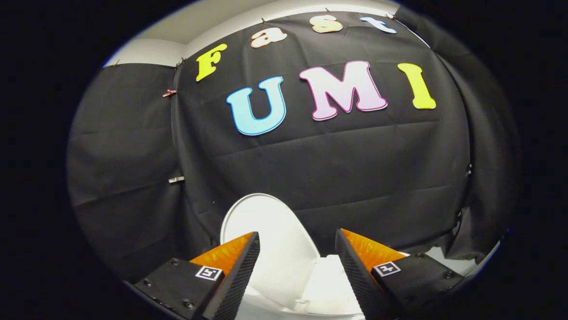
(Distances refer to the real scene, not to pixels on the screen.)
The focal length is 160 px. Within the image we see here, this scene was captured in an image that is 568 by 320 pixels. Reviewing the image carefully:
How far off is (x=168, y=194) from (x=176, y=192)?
0.076 m

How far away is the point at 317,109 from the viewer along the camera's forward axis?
685 mm

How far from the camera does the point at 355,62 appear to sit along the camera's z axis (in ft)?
1.945

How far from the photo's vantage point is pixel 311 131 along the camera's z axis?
707 millimetres

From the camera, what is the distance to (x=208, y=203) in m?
0.927

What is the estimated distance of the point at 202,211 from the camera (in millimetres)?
945

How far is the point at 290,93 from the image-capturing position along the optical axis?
0.708 metres

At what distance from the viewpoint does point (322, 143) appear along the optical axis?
700 mm

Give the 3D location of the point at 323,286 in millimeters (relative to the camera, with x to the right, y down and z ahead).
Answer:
(122, 485, 349)

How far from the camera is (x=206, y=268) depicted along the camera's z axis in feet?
0.216

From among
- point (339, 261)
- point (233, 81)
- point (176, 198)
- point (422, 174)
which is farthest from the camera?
point (176, 198)

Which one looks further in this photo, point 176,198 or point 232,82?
point 176,198

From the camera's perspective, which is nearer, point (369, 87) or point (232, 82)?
point (369, 87)

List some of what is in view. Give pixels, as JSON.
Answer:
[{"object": "white toilet lid", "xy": [269, 232]}]

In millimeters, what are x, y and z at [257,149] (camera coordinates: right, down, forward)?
(-136, -63, 786)

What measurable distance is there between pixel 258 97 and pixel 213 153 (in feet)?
1.458

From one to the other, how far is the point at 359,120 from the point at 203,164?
0.910m

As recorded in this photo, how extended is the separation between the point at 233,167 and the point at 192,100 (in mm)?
625
